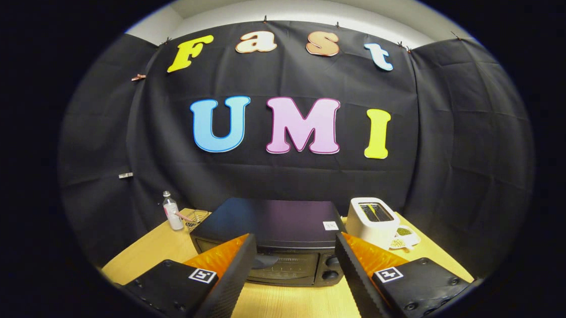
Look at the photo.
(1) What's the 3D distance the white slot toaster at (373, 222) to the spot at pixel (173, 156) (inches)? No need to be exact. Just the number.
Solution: 36
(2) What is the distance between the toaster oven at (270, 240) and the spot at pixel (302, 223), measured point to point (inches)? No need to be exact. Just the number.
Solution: 3
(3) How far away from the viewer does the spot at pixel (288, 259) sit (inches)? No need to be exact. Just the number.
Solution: 10
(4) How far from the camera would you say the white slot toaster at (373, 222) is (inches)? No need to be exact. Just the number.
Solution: 14
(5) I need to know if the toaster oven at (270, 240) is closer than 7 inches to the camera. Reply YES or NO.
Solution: NO
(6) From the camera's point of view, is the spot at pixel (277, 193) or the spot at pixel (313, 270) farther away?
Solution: spot at pixel (277, 193)
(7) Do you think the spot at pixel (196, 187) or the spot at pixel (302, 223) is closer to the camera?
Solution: spot at pixel (302, 223)
